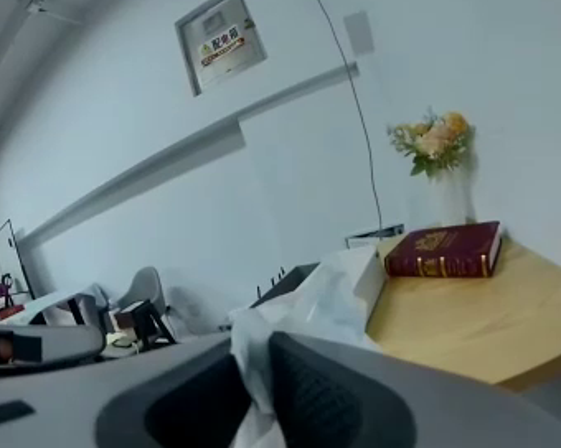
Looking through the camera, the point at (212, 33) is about 4.0 ft away.
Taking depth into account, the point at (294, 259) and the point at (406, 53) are 3.5 ft apart.
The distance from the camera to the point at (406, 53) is 2.2 ft.
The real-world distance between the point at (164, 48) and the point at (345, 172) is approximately 4.5 ft.
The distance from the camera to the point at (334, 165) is 3.9 ft.
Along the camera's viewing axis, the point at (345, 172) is 3.9 ft out.
